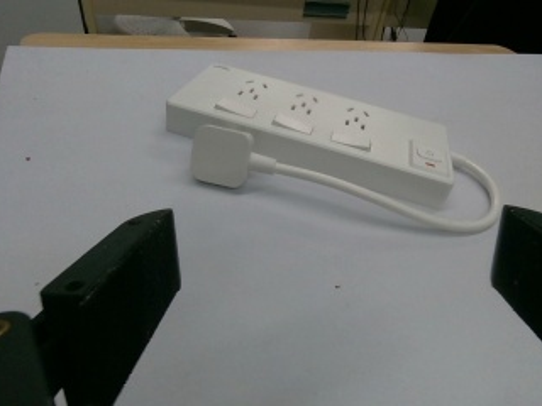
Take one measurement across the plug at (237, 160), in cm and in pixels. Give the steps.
Actual size ≈ 5.3 cm
Endpoints: (192, 149), (272, 169)
Apparent size = √((272 - 192)² + (169 - 149)²) = 82 px
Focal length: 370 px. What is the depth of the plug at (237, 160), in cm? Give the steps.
Depth = focal length · actual size / apparent size = 370 · 5.3 / 82 = 23.9 cm
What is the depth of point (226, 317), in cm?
17.7
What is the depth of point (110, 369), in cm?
6.9
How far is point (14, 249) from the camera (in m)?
0.185
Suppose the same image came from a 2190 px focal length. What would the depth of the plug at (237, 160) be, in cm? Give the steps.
Depth = focal length · actual size / apparent size = 2190 · 5.3 / 82 = 141.5 cm
